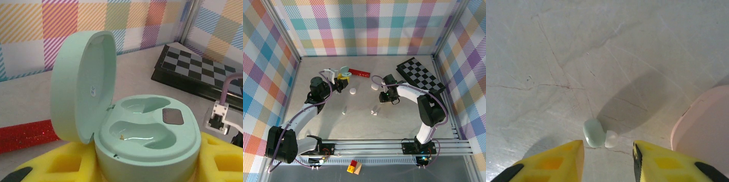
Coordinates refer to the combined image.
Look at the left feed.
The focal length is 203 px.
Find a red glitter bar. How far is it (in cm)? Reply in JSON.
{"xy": [21, 134], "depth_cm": 31.2}
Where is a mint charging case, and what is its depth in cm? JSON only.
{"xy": [147, 138], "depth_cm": 7.4}
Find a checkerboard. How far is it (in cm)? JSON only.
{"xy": [201, 74], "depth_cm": 60.5}
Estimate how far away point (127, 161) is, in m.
0.059
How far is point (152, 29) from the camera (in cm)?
76.6
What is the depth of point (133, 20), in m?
0.671
